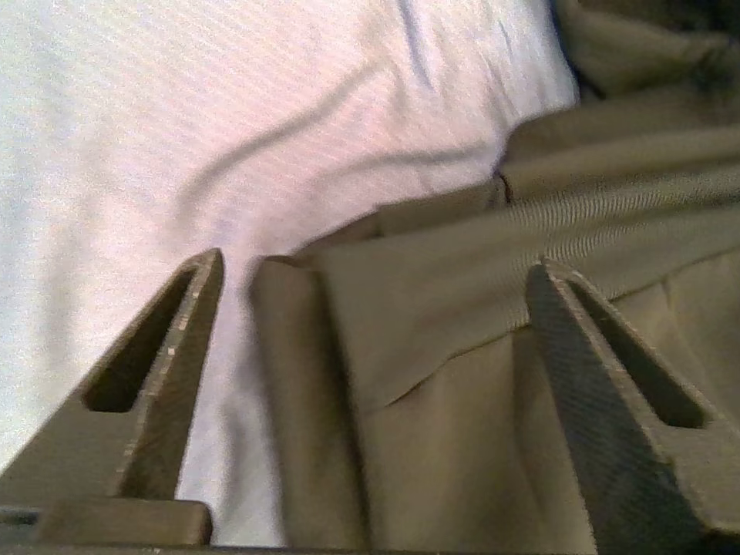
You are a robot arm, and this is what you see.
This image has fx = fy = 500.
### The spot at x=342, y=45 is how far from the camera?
Around 11.3 inches

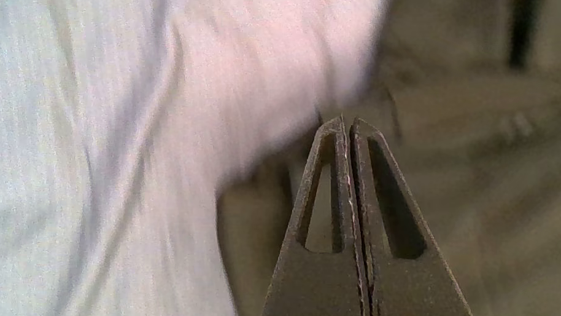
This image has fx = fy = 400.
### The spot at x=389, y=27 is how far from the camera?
Around 13.1 inches

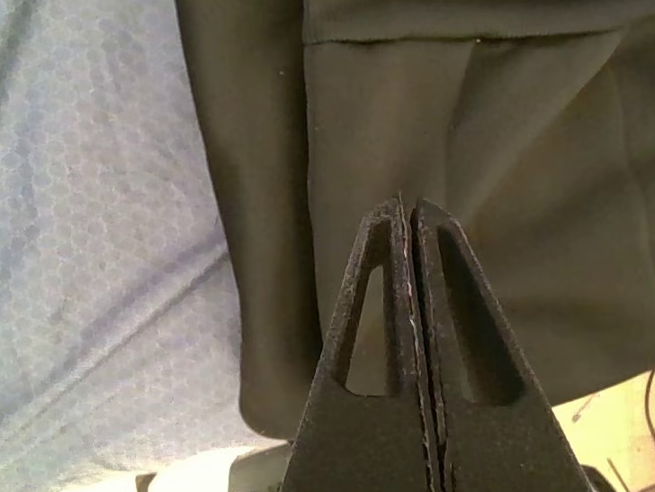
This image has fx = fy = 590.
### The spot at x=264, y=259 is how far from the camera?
Around 9.3 inches

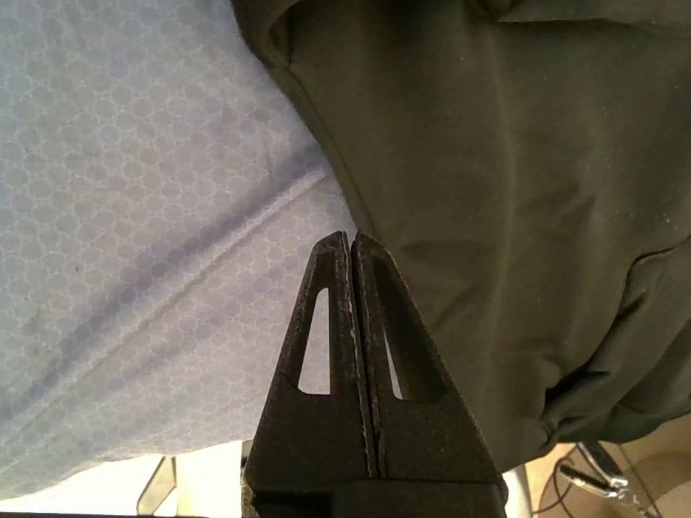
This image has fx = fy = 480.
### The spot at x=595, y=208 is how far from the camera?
Around 9.4 inches

